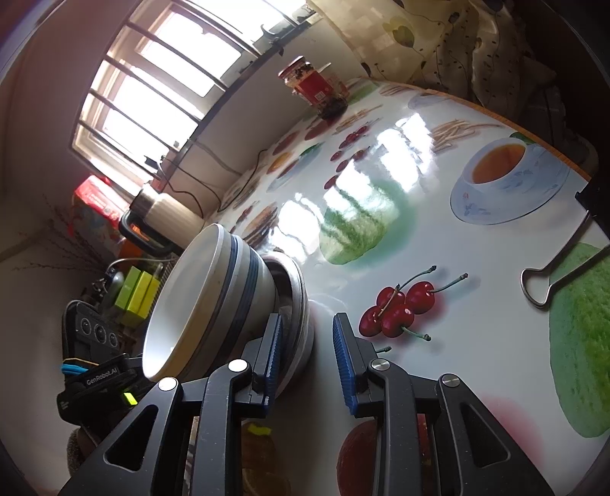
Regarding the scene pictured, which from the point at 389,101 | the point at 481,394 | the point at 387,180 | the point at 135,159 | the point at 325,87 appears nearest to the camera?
the point at 481,394

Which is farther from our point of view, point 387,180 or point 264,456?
point 387,180

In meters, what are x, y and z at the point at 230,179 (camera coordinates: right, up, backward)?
(-0.251, 0.268, -0.730)

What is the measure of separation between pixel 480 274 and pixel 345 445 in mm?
112

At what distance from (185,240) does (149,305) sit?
263mm

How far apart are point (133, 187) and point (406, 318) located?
106.0 centimetres

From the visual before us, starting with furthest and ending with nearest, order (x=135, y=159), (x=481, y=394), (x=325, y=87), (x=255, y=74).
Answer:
(x=135, y=159)
(x=255, y=74)
(x=325, y=87)
(x=481, y=394)

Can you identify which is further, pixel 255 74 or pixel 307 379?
pixel 255 74

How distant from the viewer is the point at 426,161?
0.521ft

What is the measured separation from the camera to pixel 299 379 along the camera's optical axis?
0.470 feet

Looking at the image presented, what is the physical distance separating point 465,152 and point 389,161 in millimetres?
76

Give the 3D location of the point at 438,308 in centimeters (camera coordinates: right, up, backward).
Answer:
(6.8, -2.5, -10.4)

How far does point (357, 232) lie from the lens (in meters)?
0.179

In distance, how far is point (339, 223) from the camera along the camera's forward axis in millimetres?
202

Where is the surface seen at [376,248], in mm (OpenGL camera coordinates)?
(50, 7, -156)

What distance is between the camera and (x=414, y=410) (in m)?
0.052

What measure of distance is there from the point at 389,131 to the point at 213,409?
27.6 cm

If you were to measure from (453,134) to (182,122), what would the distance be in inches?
30.18

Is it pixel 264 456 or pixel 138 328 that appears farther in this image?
pixel 138 328

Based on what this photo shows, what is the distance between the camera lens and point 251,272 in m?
0.120

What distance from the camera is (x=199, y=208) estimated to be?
0.777m

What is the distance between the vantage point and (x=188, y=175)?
0.709 metres

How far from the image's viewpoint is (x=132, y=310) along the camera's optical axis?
56.9 cm
